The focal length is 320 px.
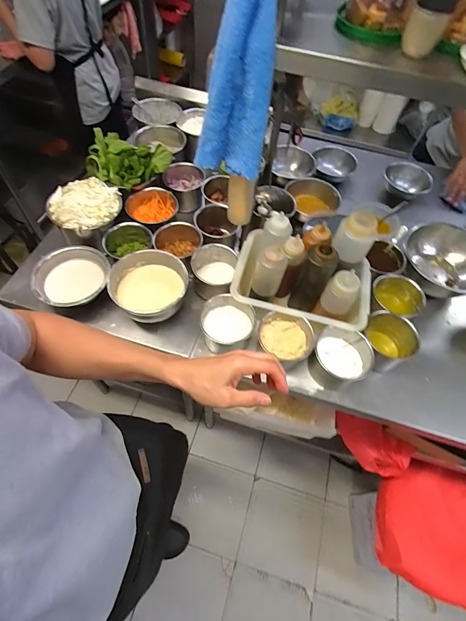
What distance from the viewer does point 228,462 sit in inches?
55.81

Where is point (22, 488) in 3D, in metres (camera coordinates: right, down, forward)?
(-0.164, 0.139, 0.251)

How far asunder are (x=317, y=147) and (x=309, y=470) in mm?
1281

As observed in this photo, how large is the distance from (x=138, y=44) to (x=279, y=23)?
2.331m

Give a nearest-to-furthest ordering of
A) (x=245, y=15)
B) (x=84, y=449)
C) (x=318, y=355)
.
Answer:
(x=84, y=449)
(x=245, y=15)
(x=318, y=355)

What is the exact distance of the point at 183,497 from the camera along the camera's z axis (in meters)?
1.358

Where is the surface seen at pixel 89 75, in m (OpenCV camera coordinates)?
(-0.669, -1.098, 1.490)

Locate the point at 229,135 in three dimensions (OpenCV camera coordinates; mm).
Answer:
(-8, -338, 616)

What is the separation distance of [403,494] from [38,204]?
1.990m

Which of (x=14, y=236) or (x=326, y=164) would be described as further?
(x=14, y=236)

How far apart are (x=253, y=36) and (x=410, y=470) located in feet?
3.858

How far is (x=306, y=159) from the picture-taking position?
43.44 inches

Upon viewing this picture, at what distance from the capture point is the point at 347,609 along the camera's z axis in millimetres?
1173

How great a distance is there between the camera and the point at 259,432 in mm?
1450

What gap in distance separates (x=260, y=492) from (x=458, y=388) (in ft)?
3.076

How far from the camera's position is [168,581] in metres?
1.209

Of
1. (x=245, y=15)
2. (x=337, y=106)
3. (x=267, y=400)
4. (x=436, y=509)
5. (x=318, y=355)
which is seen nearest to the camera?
(x=267, y=400)

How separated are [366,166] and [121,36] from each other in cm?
205.6

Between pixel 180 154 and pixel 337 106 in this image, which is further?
pixel 337 106

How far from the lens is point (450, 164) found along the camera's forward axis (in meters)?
1.194

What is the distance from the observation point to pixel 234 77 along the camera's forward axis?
1.811 feet

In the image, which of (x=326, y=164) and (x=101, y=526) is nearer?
(x=101, y=526)

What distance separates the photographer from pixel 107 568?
35.6 cm
